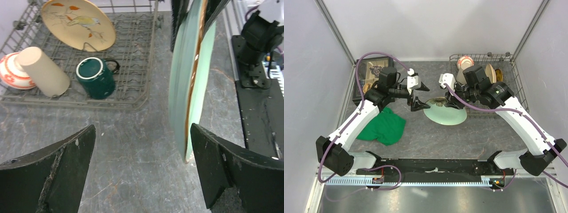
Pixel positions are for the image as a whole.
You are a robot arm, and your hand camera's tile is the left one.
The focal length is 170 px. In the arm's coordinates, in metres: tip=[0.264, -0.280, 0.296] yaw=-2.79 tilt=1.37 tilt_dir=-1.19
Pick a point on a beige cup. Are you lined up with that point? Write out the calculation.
Beige cup: pixel (42, 71)
Spot straight below the gripper: (161, 173)
Offset right in the image ≈ -0.280 m
Offset up in the image ≈ 0.230 m
Image right, in the arm's axes = (cos(yaw), sin(yaw)) = (cos(-2.79), sin(-2.79)) = (-0.939, -0.344)
Image up, in the arm's axes = (-sin(yaw), cos(yaw)) = (0.344, -0.939)
Move = offset right · image right + offset up · image up = -0.280 · (-0.939, -0.344) + 0.230 · (0.344, -0.939) = (0.342, -0.120) m
Goal = tip + move = (0.264, -0.280) + (0.342, -0.120) = (0.606, -0.400) m
Distance to move = √(0.342² + (-0.120)²) = 0.362 m
Lined up (within 0.02 m)? 0.362 ≥ 0.02, so no
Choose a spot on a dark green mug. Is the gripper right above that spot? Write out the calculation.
Dark green mug: pixel (95, 80)
Spot straight below the gripper: (161, 173)
Offset right in the image ≈ -0.146 m
Offset up in the image ≈ 0.207 m
Image right, in the arm's axes = (cos(yaw), sin(yaw)) = (cos(-2.79), sin(-2.79)) = (-0.939, -0.344)
Image up, in the arm's axes = (-sin(yaw), cos(yaw)) = (0.344, -0.939)
Move = offset right · image right + offset up · image up = -0.146 · (-0.939, -0.344) + 0.207 · (0.344, -0.939) = (0.208, -0.144) m
Goal = tip + move = (0.264, -0.280) + (0.208, -0.144) = (0.472, -0.424) m
Distance to move = √(0.208² + (-0.144)²) = 0.253 m
Lined up (within 0.02 m)? 0.253 ≥ 0.02, so no
